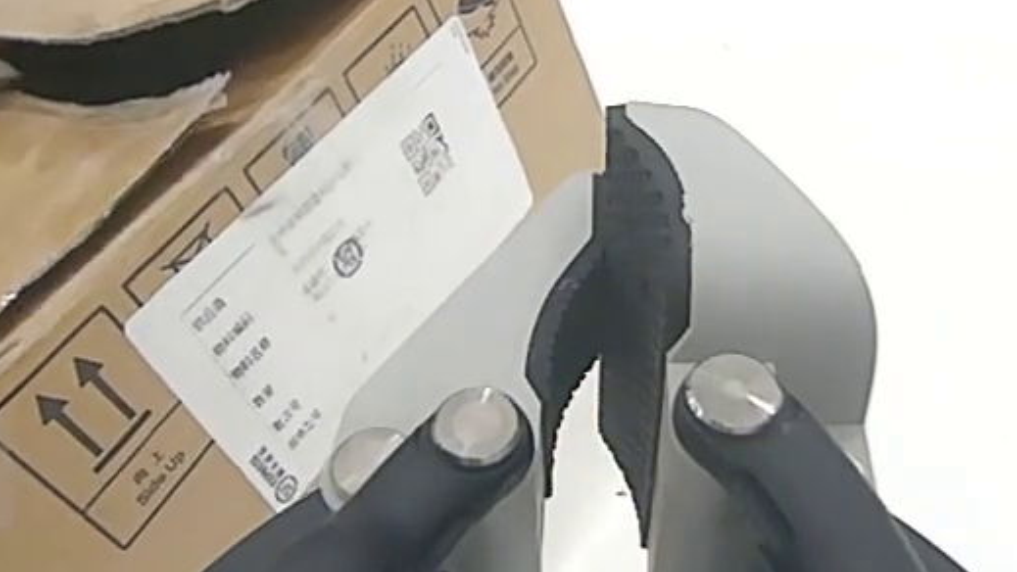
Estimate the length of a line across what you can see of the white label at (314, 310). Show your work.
Actual span ≈ 12.9 cm
Edge pixels: (198, 421), (506, 131)
Span in pixels = √((506 - 198)² + (421 - 131)²) = 423 px
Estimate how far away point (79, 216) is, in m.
0.215
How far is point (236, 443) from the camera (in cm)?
24.7
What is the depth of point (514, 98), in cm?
32.1
